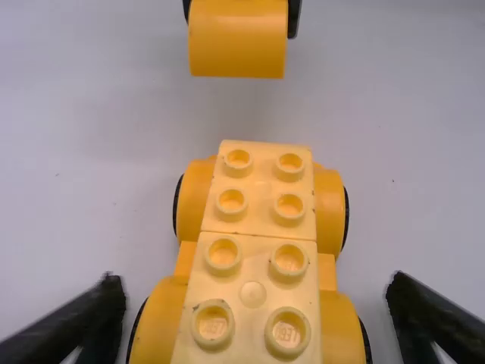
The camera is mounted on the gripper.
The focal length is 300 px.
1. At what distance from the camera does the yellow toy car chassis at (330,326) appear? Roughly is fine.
73 mm.
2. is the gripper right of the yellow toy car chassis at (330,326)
no
